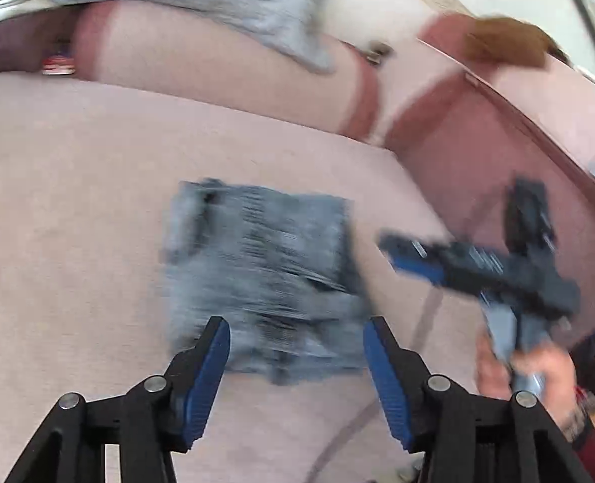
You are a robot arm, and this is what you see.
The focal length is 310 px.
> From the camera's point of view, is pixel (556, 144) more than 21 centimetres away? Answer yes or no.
yes
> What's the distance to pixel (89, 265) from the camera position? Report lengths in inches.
Maybe 10 inches.
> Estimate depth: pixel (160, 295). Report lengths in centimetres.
27 centimetres.
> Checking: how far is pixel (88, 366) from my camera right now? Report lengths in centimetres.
About 19 centimetres.
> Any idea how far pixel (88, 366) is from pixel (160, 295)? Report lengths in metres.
Estimated: 0.10 metres.
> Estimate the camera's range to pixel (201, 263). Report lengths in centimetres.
25 centimetres or so.
